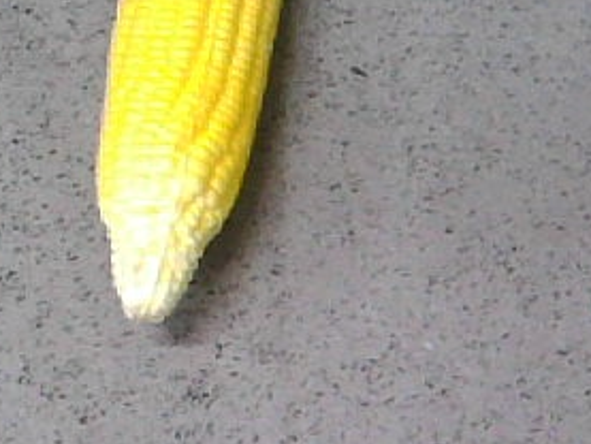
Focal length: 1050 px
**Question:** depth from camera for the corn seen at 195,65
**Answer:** The corn seen at 195,65 sits about 30.8 cm away.

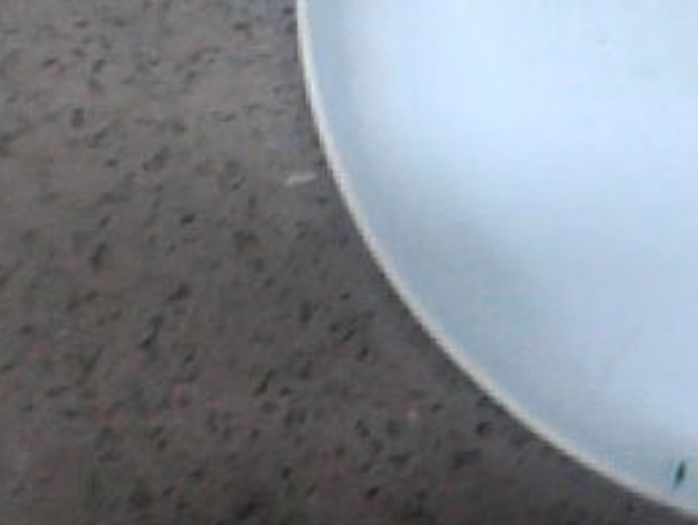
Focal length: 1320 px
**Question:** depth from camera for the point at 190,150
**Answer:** The point at 190,150 sits about 23.5 cm away.

